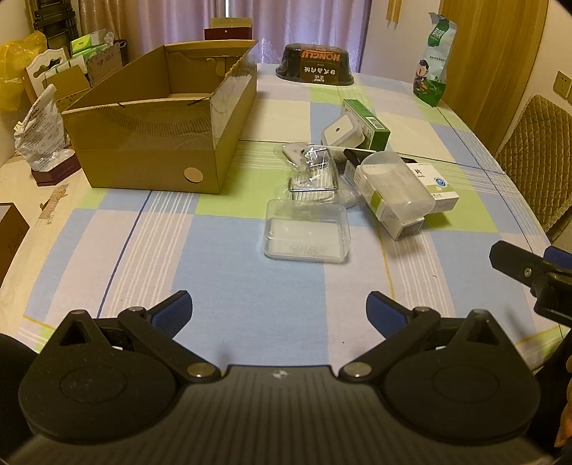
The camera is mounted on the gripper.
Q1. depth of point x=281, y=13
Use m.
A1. 1.185 m.

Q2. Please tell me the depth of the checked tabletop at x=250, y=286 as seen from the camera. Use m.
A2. 0.247 m.

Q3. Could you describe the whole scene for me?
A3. A table with a checked surface in pale blue, green and white holds a large open cardboard box and a cluster of smaller boxes and clear plastic packages. Black gripper parts reach in from the bottom of the view, and another dark mechanical part shows at the right edge. Behind the table are curtains, wooden furniture, a woven chair back and assorted household clutter.

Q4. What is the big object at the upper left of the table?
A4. It is an open brown cardboard box.

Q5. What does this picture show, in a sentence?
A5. It shows a black robotic gripper in front of a checked table with a big cardboard box and several small packages on it.

